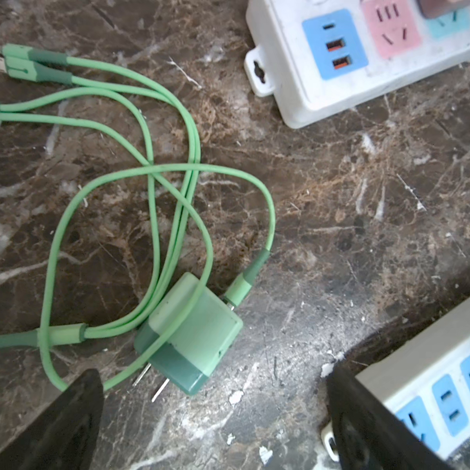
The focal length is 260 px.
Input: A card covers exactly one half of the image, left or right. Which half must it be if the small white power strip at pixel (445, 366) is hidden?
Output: right
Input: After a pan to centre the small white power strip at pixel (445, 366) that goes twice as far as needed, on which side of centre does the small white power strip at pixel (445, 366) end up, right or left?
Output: left
